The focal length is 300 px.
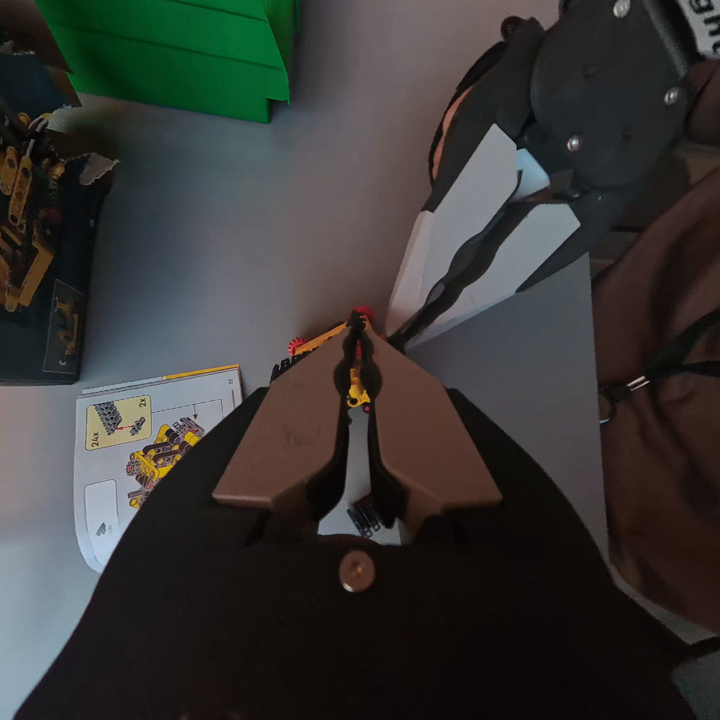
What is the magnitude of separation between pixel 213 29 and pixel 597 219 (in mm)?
228

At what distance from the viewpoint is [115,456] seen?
0.621ft

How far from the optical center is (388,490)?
7.1 cm

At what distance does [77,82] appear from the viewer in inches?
8.31

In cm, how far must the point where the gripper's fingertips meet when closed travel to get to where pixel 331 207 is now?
14.0

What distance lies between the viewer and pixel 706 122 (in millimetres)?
275

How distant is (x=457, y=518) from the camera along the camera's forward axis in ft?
0.20

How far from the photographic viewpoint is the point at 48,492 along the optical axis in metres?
0.19

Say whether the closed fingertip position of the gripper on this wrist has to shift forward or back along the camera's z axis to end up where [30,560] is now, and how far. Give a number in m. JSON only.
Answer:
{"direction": "forward", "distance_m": 0.035}

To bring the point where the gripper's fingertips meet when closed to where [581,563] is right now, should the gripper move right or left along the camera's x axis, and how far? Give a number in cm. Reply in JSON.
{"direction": "right", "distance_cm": 4.0}

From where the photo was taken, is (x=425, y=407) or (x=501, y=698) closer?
(x=501, y=698)

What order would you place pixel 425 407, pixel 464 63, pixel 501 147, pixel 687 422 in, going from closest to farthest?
pixel 425 407
pixel 501 147
pixel 687 422
pixel 464 63

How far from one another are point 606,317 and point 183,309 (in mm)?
375

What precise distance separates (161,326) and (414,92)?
0.28 metres

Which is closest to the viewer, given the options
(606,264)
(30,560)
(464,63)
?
(30,560)

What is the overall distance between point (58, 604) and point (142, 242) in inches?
9.43

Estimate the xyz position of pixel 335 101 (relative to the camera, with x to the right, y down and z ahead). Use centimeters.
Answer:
(-2.0, -21.3, 25.0)

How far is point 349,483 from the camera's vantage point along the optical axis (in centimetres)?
22.2

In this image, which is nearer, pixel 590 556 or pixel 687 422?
pixel 590 556

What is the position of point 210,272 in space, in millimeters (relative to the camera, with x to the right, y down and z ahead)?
(-109, -64, 221)

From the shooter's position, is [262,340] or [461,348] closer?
[262,340]

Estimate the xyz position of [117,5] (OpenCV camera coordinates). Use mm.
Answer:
(-128, -188, 160)

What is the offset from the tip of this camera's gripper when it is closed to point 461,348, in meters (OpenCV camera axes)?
(0.083, 0.006, 0.093)

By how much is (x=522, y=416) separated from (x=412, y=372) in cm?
19.1

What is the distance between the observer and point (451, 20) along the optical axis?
27.5cm

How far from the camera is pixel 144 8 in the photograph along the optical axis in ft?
0.53

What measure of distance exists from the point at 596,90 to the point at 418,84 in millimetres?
200
